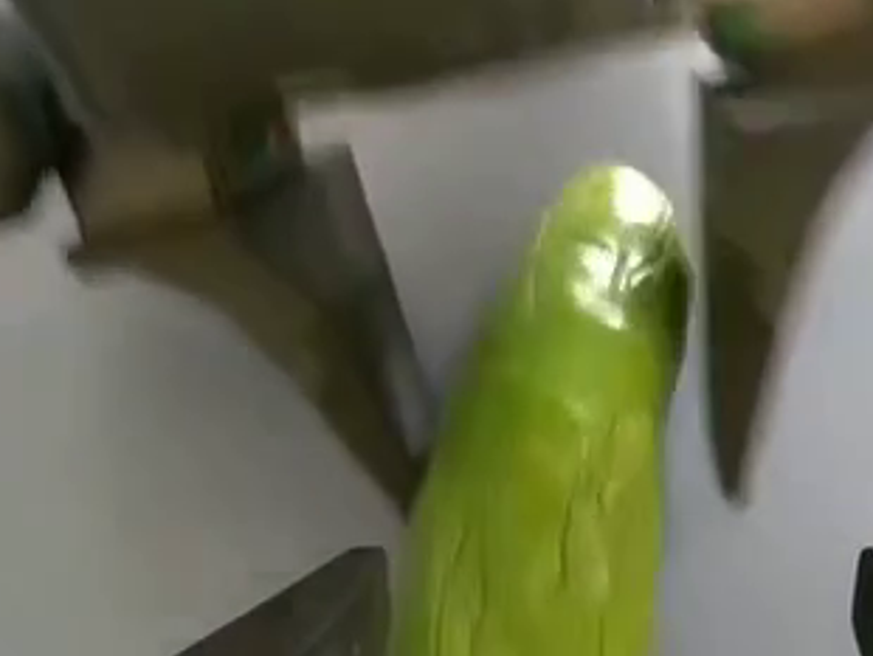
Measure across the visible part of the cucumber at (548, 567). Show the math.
True span ≈ 3.8 cm
Edge pixels: (406, 546), (653, 584)
Apparent span = √((653 - 406)² + (584 - 546)²) = 250 px
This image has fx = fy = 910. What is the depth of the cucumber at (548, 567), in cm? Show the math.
Distance = focal length × true span / apparent span = 910 × 3.8 / 250 = 13.8 cm
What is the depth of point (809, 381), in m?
0.184
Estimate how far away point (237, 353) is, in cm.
18.7
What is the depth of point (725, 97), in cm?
12.9
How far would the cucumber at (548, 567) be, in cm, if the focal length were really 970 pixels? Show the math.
Distance = focal length × true span / apparent span = 970 × 3.8 / 250 = 14.7 cm
